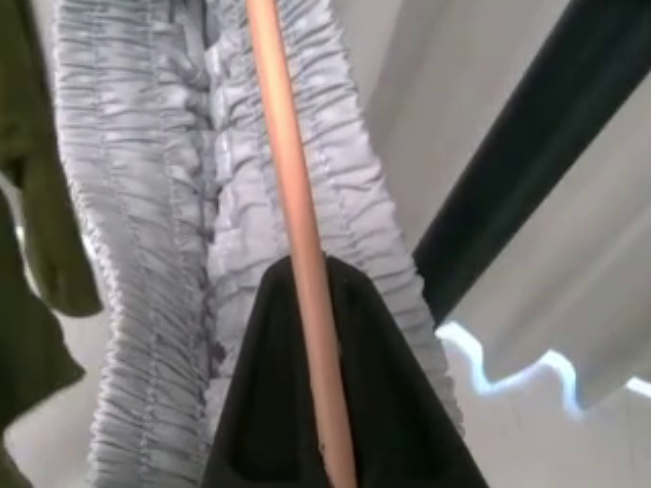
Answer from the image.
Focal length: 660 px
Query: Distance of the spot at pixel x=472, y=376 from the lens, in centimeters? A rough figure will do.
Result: The depth is 135 centimeters.
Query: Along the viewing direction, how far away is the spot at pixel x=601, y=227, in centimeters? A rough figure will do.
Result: The depth is 101 centimeters.
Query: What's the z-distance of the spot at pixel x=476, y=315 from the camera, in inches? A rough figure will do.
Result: It's roughly 50 inches from the lens.
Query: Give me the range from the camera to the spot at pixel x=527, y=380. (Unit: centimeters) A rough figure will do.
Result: Around 138 centimeters.
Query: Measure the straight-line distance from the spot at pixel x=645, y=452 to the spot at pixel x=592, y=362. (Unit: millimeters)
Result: approx 231 millimeters
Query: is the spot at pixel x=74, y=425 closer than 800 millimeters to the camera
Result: no
